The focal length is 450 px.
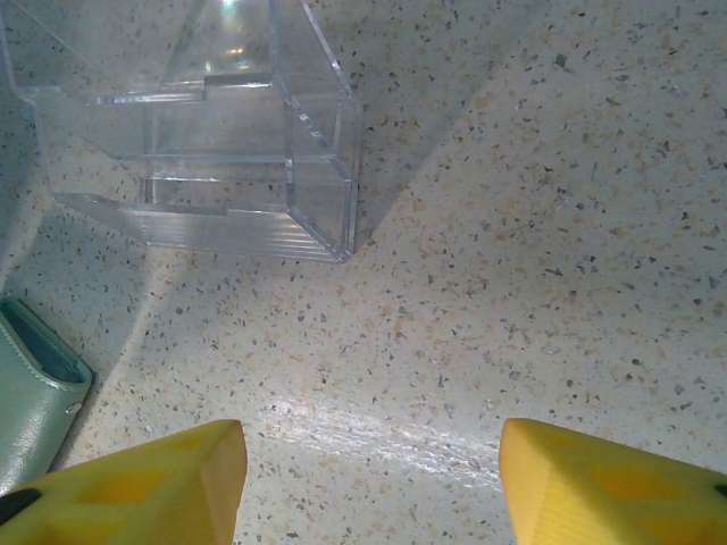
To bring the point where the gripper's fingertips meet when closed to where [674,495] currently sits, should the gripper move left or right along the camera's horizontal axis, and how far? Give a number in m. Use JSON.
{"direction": "right", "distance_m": 0.042}

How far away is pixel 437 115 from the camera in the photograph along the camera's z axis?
0.514 ft

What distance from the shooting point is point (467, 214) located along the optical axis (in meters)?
0.156

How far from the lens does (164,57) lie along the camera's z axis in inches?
7.67

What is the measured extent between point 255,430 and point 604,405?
13.8cm

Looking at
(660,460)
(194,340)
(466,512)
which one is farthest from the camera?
(194,340)

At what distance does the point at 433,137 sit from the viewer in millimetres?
158

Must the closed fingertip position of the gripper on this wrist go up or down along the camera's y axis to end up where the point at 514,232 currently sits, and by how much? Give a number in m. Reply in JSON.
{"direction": "up", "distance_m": 0.050}

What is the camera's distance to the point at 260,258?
18.6 cm

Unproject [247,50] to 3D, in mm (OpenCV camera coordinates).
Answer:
(-48, -93, 180)

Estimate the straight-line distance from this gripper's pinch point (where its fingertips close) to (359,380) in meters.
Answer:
0.082

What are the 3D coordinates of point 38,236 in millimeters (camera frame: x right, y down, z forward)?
(-172, -21, 231)

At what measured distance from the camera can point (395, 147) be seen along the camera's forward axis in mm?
163

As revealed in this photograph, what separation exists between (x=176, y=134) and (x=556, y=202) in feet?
0.518

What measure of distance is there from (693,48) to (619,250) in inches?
2.44

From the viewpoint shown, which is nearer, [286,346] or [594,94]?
[594,94]

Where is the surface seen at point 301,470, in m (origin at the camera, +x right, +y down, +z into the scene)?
(-0.027, 0.082, 0.187)

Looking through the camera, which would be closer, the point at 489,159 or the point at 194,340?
the point at 489,159

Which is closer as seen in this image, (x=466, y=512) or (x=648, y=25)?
(x=648, y=25)

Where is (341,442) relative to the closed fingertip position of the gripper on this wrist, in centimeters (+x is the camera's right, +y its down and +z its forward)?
(-1.1, 3.2, 8.7)

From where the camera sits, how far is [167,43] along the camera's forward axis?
194 millimetres

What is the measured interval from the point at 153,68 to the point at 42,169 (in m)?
0.086

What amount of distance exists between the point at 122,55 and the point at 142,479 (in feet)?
0.669

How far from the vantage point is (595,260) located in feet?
0.470

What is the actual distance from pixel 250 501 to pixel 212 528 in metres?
0.136

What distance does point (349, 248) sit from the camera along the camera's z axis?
0.168 meters

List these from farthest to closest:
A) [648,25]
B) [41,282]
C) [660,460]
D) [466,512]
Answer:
[41,282]
[466,512]
[648,25]
[660,460]
